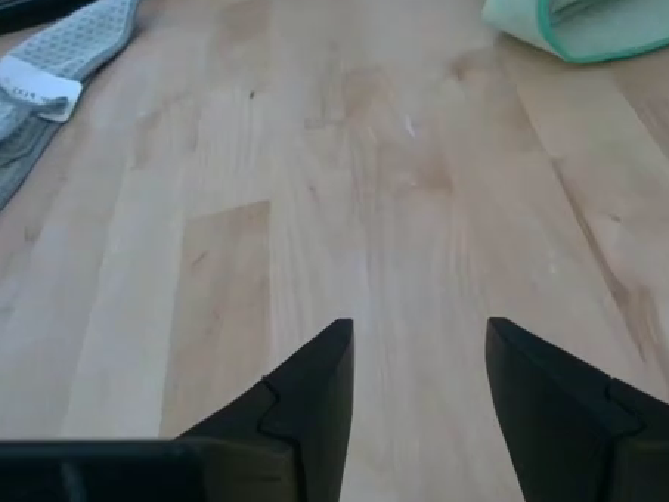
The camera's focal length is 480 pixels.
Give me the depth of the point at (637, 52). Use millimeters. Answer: 242 millimeters.
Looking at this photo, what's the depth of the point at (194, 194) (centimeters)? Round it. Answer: 28 centimeters.
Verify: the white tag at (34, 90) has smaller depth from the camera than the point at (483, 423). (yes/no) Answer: No.
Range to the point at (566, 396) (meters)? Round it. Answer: 0.07 meters.
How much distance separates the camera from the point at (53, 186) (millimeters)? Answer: 319 millimeters.
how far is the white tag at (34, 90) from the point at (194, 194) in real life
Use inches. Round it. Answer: 7 inches.
